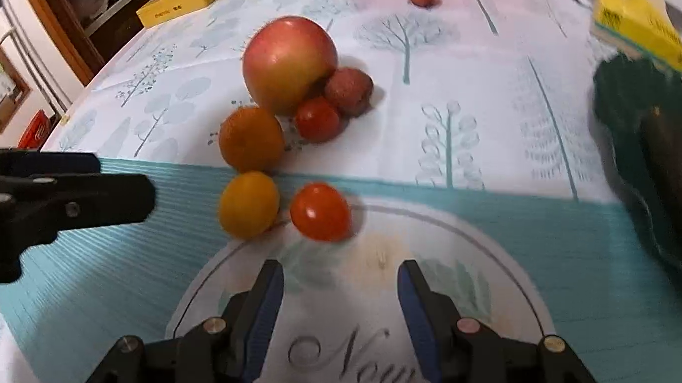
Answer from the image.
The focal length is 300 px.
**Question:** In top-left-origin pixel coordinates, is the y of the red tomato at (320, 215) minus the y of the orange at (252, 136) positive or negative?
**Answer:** Positive

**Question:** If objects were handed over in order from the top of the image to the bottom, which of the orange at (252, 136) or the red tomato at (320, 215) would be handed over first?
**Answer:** The orange

